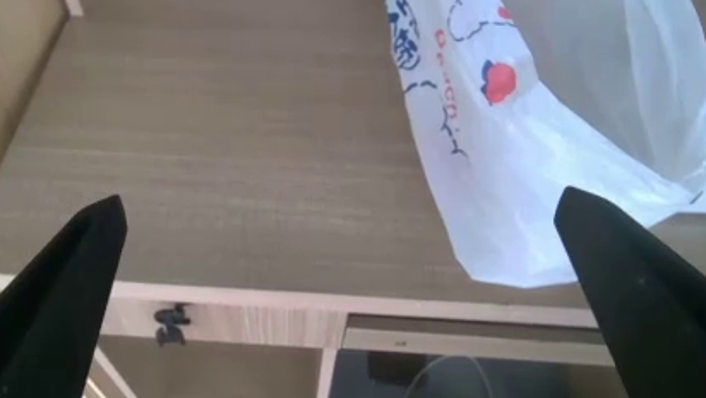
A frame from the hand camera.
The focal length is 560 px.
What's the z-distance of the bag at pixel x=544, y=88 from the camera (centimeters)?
33.1 centimeters
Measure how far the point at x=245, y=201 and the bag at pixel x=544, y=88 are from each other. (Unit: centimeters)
23.8 centimeters
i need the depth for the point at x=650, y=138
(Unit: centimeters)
40.6 centimeters
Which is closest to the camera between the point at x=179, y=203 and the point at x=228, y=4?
The point at x=179, y=203
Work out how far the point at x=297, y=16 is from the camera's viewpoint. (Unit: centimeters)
61.6 centimeters
